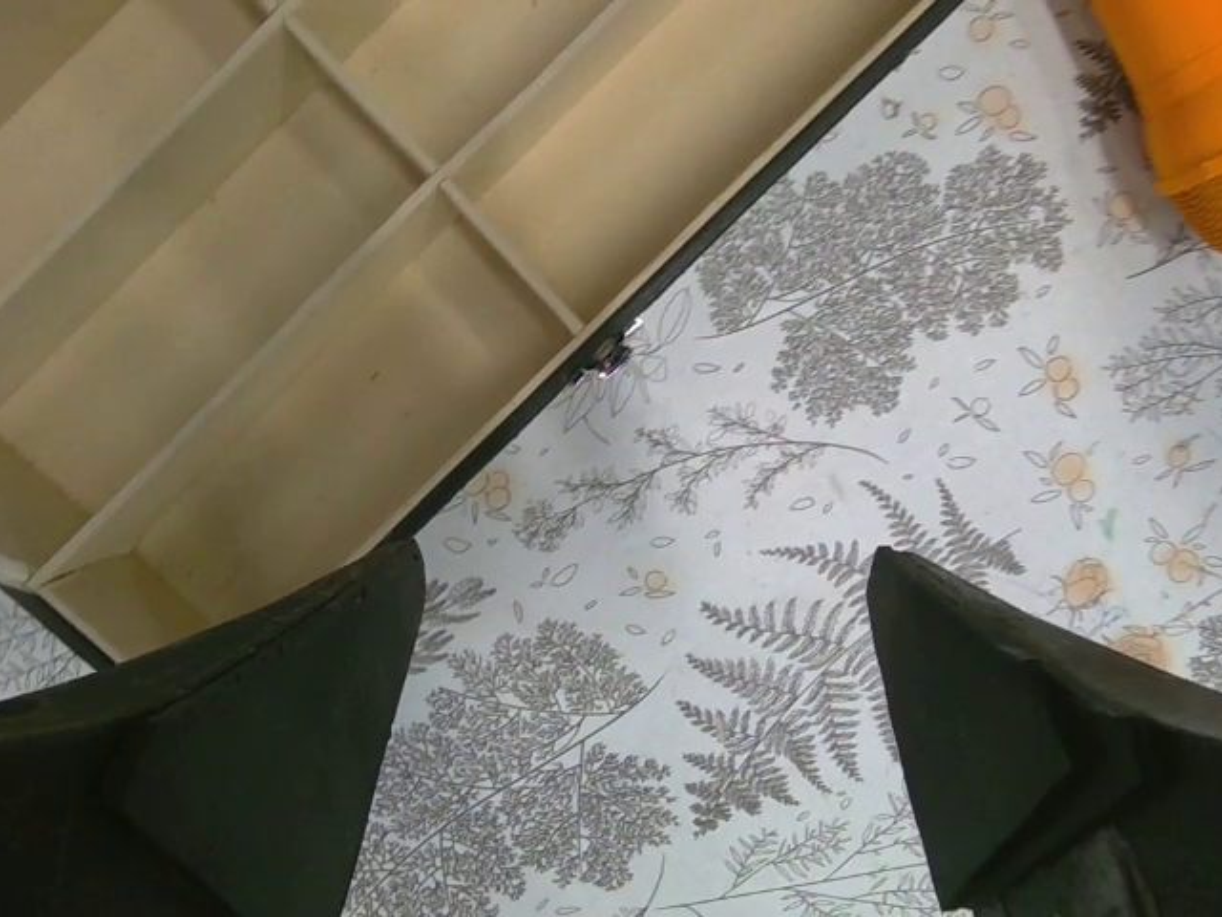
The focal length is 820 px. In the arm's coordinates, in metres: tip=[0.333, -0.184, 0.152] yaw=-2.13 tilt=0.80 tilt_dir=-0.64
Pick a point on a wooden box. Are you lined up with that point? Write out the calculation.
Wooden box: at (222, 287)
Going straight down, the gripper lands at: (611, 489)
Error right in the picture: about -0.127 m
Error up in the picture: about 0.067 m
Picture right, in the arm's axes = (cos(yaw), sin(yaw)) = (cos(-2.13), sin(-2.13)) = (-0.531, -0.848)
Picture up, in the arm's axes = (-sin(yaw), cos(yaw)) = (0.848, -0.531)
Move = error right * picture right + error up * picture up = -0.127 * (-0.531, -0.848) + 0.067 * (0.848, -0.531) = (0.124, 0.072) m
New position = tip + move = (0.333, -0.184) + (0.124, 0.072) = (0.457, -0.112) m
Length of the move = sqrt(0.124^2 + 0.072^2) = 0.143 m
Lined up (within 0.02 m)? 0.143 >= 0.02, so no
